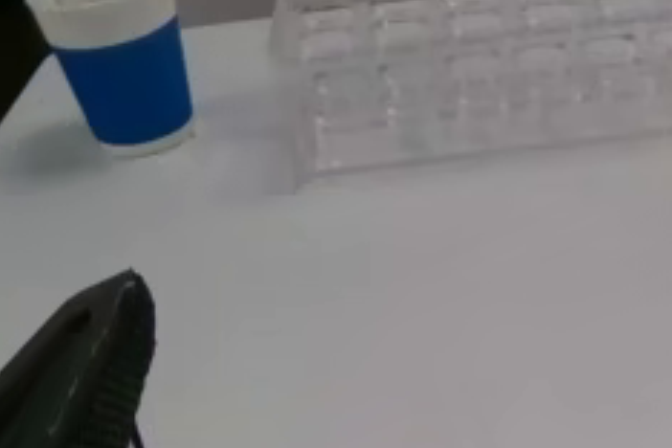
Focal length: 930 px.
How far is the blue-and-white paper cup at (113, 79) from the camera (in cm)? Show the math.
True size ≈ 8.4 cm
Edge pixels: (101, 0), (125, 153)
Apparent size = √((125 − 101)² + (153 − 0)²) = 155 px
Depth = focal length × true size / apparent size = 930 × 8.4 / 155 = 50.4 cm
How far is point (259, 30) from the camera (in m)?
0.65
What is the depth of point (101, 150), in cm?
53.7
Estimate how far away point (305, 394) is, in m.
0.36
